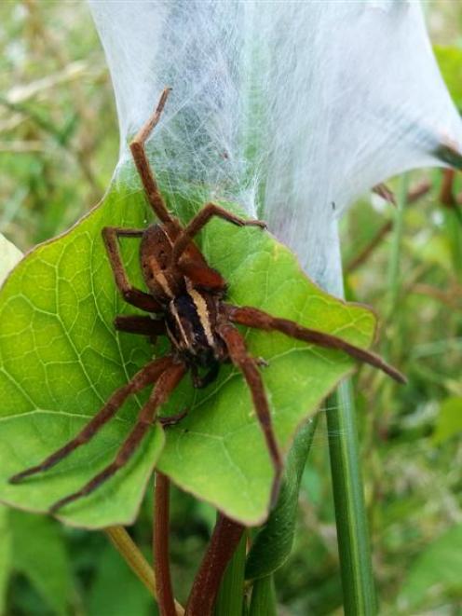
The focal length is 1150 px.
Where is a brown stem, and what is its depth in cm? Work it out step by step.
Location: (162, 548)
Opposite edges: (160, 473), (166, 615)
Size in pixels = √((166 − 160)² + (615 − 473)²) = 142 px
Physical size ≈ 1.6 cm
Distance from the camera = focal length × physical size ÷ size in pixels = 1150 × 1.6 ÷ 142 = 13.0 cm
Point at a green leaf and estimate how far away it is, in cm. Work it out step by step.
Location: (281, 513)
Opposite edges: (261, 577), (313, 418)
Size in pixels = √((313 − 261)² + (577 − 418)²) = 167 px
Physical size ≈ 1.9 cm
Distance from the camera = focal length × physical size ÷ size in pixels = 1150 × 1.9 ÷ 167 = 13.1 cm
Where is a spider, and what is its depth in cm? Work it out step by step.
Location: (184, 326)
Opposite edges: (166, 91), (177, 419)
Size in pixels = √((177 − 166)² + (419 − 91)²) = 328 px
Physical size ≈ 4.1 cm
Distance from the camera = focal length × physical size ÷ size in pixels = 1150 × 4.1 ÷ 328 = 14.4 cm
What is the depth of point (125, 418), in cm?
13.9
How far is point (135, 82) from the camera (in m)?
0.17
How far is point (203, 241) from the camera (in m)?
0.15
